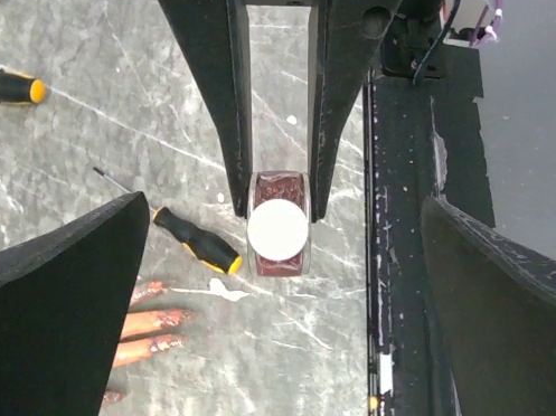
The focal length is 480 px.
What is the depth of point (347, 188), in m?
0.460
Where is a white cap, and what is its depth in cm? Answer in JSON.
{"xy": [276, 228], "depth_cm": 12.1}
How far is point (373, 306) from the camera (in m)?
0.414
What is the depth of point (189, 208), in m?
0.432
